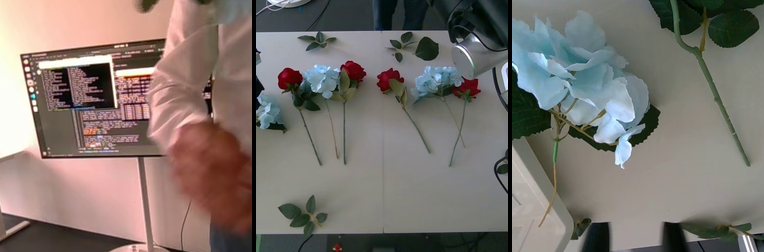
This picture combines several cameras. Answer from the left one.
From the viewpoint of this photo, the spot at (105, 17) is 6.4 feet away.
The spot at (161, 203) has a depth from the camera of 6.9 feet.
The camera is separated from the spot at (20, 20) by 7.5 feet.
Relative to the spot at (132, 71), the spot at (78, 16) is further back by 1.3 feet.
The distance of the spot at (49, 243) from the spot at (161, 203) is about 3.3 feet.
